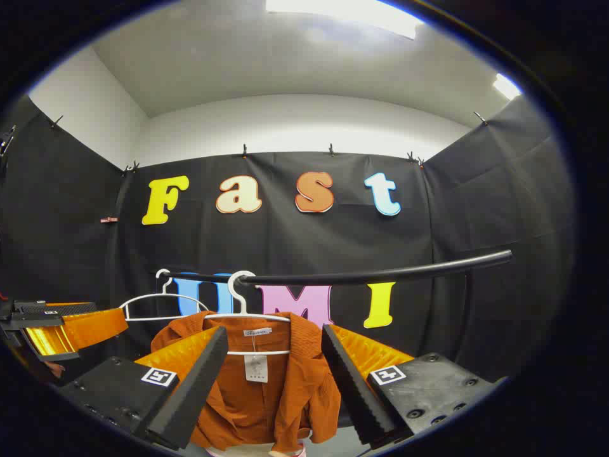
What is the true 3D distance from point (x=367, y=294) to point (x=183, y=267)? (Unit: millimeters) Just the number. 901
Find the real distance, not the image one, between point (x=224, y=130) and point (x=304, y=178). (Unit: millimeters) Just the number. 1166
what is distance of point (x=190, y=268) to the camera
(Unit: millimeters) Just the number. 842
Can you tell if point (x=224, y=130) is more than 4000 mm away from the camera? No
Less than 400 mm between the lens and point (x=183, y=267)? No
